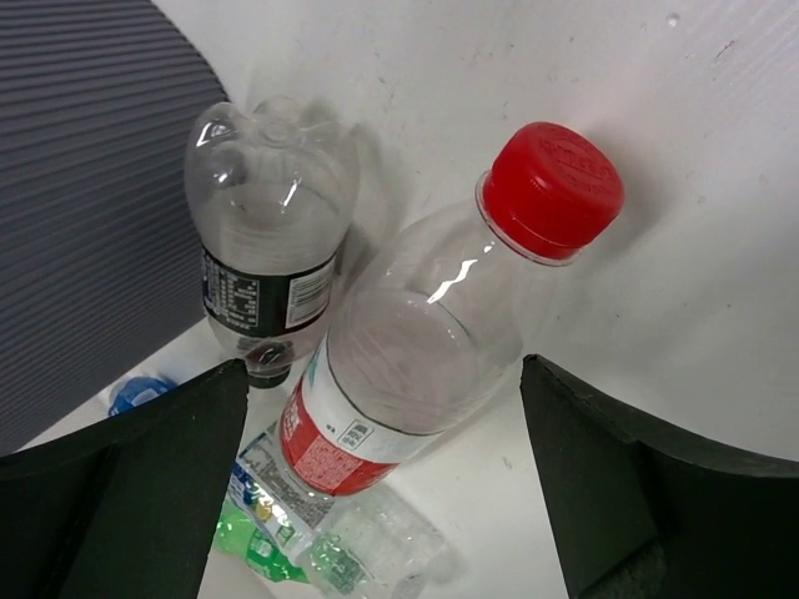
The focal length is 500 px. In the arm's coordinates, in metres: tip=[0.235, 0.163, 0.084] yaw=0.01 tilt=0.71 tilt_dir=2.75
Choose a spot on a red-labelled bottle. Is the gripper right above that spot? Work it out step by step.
Red-labelled bottle: pixel (406, 306)
Spot straight below the gripper: (415, 341)
Error right in the image ≈ -0.005 m
Error up in the image ≈ 0.010 m
Image right, in the arm's axes = (cos(yaw), sin(yaw)) = (cos(0.01), sin(0.01)) = (1.000, 0.010)
Image up, in the arm's axes = (-sin(yaw), cos(yaw)) = (-0.010, 1.000)
Move = error right × image right + error up × image up = -0.005 × (1.000, 0.010) + 0.010 × (-0.010, 1.000) = (-0.005, 0.010) m
New position = tip + move = (0.235, 0.163) + (-0.005, 0.010) = (0.230, 0.173) m
Length of the move = √((-0.005)² + 0.010²) = 0.011 m
Lined up (within 0.02 m)? 0.011 < 0.02, so yes
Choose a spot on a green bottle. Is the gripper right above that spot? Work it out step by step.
Green bottle: pixel (237, 537)
Spot straight below the gripper: (415, 341)
Error right in the image ≈ -0.194 m
Error up in the image ≈ -0.320 m
Image right, in the arm's axes = (cos(yaw), sin(yaw)) = (cos(0.01), sin(0.01)) = (1.000, 0.010)
Image up, in the arm's axes = (-sin(yaw), cos(yaw)) = (-0.010, 1.000)
Move = error right × image right + error up × image up = -0.194 × (1.000, 0.010) + (-0.320) × (-0.010, 1.000) = (-0.191, -0.322) m
New position = tip + move = (0.235, 0.163) + (-0.191, -0.322) = (0.044, -0.159) m
Length of the move = √((-0.191)² + (-0.322)²) = 0.374 m
Lined up (within 0.02 m)? 0.374 ≥ 0.02, so no
